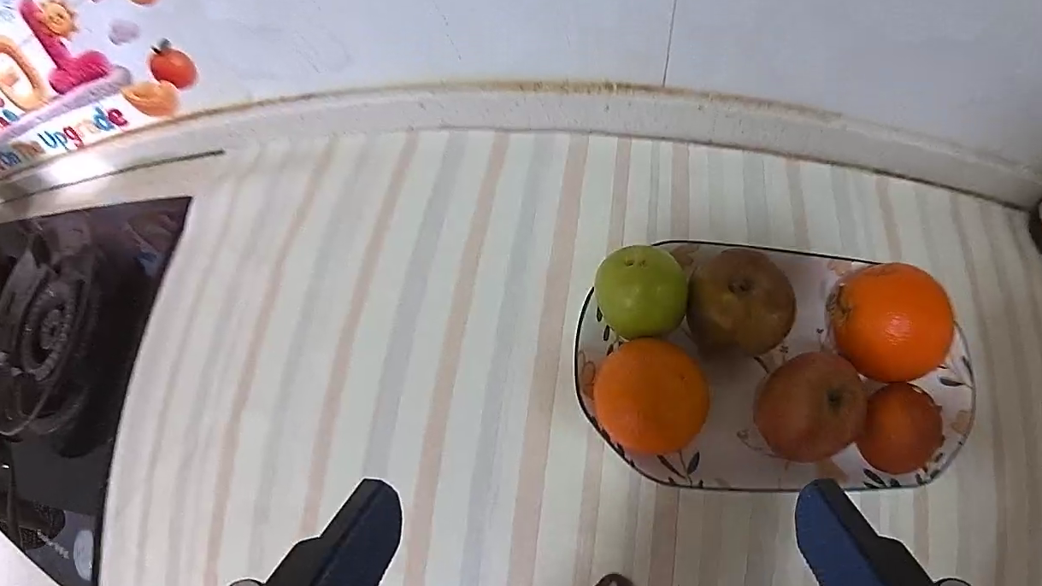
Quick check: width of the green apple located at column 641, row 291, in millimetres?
approx. 50 millimetres
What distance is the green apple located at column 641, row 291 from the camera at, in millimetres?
approx. 277 millimetres
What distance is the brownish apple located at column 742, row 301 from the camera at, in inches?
approx. 10.9 inches
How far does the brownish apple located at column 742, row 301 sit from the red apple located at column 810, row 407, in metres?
approx. 0.068 metres
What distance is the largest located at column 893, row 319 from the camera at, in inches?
approx. 10.4 inches
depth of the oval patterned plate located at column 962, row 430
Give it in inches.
approx. 11.2 inches
